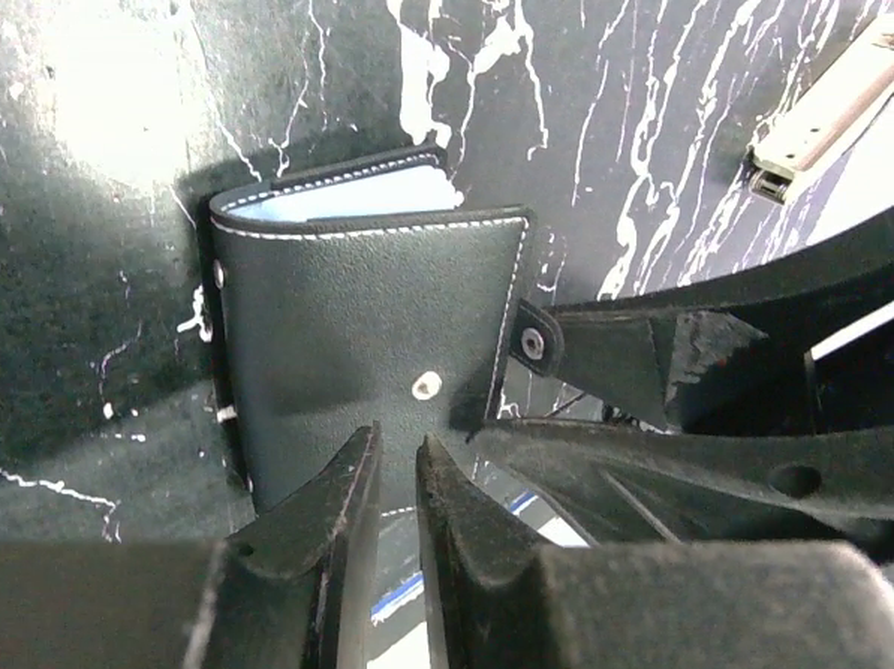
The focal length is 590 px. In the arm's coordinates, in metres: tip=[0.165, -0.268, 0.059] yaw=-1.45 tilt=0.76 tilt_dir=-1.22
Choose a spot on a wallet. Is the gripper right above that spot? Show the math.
Wallet: at (373, 292)
Spot straight below the gripper: (339, 390)
Gap right in the picture ≈ 0.011 m
Gap up in the picture ≈ 0.029 m
Picture right, in the arm's axes = (cos(yaw), sin(yaw)) = (cos(-1.45), sin(-1.45)) = (0.121, -0.993)
Picture up, in the arm's axes = (-sin(yaw), cos(yaw)) = (0.993, 0.121)
Move = gap right × picture right + gap up × picture up = 0.011 × (0.121, -0.993) + 0.029 × (0.993, 0.121) = (0.030, -0.007) m
Target = tip + move = (0.165, -0.268) + (0.030, -0.007) = (0.195, -0.275) m
Length of the move = √(0.030² + (-0.007)²) = 0.031 m
Lined up (within 0.02 m)? 0.031 ≥ 0.02, so no
